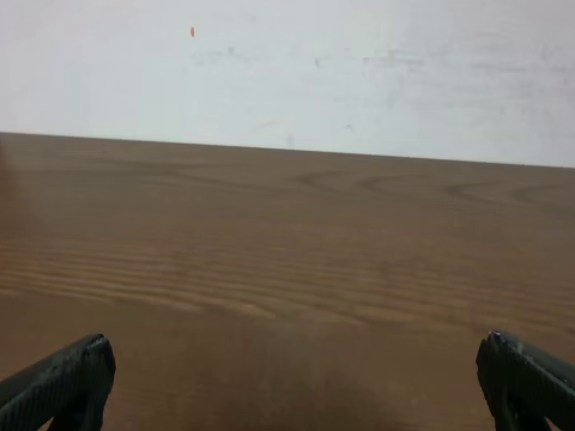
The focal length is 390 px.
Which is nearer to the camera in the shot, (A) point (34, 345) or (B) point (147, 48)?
(A) point (34, 345)

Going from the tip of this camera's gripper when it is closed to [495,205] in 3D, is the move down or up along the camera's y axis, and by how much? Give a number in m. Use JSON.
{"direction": "up", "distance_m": 0.047}

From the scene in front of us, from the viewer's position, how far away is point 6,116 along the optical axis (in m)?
0.65

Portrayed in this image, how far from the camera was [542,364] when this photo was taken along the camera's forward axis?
74mm

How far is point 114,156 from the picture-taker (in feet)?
1.94

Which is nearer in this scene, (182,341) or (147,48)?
(182,341)

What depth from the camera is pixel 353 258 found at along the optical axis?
0.39m

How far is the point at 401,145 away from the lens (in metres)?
0.59

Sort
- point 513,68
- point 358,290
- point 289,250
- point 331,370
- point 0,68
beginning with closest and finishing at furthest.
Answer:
point 331,370
point 358,290
point 289,250
point 513,68
point 0,68

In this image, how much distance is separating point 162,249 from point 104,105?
13.46 inches

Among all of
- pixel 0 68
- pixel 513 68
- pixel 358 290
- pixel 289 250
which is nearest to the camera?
pixel 358 290

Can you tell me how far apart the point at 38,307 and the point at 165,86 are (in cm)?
37.7

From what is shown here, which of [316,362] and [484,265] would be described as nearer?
[316,362]

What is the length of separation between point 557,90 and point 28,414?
2.157 feet

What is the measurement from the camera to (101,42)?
0.57 m

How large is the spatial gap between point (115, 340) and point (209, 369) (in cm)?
8.0

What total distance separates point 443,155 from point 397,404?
0.43 meters

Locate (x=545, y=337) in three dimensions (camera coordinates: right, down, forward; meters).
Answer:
(0.210, 0.099, 0.308)

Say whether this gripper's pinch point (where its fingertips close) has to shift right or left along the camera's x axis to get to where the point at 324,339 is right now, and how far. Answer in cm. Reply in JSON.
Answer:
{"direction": "right", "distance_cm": 2.7}

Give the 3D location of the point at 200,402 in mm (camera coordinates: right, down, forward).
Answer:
(-58, 125, 259)

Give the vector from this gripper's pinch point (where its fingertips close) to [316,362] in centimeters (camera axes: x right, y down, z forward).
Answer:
(2.0, 7.5, 19.2)

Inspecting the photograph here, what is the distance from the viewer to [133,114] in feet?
2.04

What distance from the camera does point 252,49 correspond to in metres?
0.55

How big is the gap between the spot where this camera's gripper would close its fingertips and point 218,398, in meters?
0.20

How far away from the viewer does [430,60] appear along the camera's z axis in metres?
0.53

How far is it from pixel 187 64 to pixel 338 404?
499mm

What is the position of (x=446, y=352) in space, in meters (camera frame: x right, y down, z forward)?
(0.122, 0.106, 0.295)
